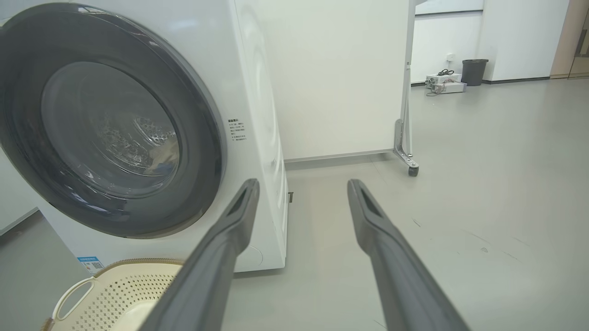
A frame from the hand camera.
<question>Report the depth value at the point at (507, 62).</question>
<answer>2.626 m</answer>
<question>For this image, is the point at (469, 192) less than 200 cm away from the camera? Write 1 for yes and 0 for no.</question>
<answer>1</answer>
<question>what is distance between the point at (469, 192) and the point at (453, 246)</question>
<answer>0.341 m</answer>
